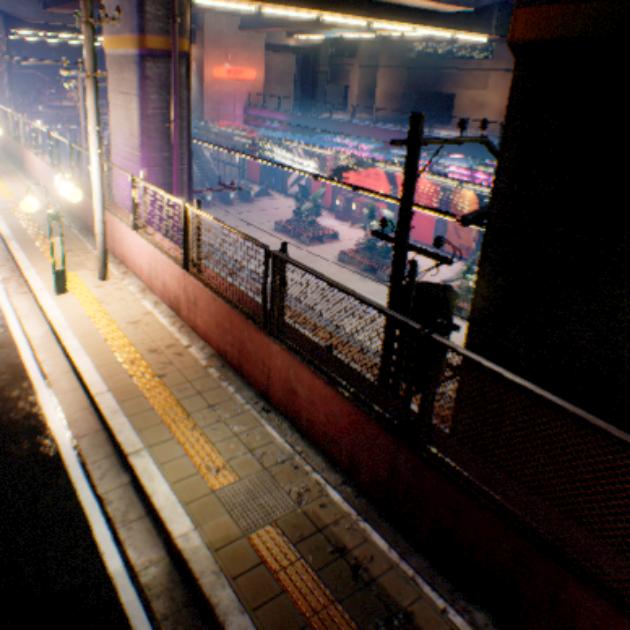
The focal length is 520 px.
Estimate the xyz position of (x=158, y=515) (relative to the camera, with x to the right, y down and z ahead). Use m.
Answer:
(-1.64, 2.05, 5.65)

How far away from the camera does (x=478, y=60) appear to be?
165 feet

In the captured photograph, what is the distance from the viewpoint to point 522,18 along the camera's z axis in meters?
4.96

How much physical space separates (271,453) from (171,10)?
11740mm

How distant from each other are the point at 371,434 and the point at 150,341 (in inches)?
178

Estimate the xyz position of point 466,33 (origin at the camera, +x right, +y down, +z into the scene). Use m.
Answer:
(6.37, -11.85, 20.78)

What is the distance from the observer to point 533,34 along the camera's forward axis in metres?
4.88

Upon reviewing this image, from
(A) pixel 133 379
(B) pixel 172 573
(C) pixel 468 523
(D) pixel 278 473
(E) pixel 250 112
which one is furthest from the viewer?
(E) pixel 250 112

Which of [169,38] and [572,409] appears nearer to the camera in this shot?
[572,409]

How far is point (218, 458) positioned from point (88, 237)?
9.05 meters

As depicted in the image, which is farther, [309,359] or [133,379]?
[133,379]

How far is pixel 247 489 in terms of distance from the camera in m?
5.99

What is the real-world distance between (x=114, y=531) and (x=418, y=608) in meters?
3.04

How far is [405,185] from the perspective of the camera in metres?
7.25

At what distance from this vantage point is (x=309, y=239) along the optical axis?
111 ft

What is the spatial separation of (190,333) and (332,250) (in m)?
24.2

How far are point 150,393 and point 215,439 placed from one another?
136cm

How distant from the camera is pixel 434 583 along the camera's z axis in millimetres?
5174

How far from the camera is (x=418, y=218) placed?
112ft

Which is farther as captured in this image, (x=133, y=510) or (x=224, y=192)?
(x=224, y=192)

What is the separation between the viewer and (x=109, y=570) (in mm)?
5212

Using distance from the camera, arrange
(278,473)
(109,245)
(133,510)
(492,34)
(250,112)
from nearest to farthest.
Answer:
(133,510), (278,473), (109,245), (492,34), (250,112)

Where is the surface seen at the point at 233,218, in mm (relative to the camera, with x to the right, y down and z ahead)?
(-6126, -7264, 37728)
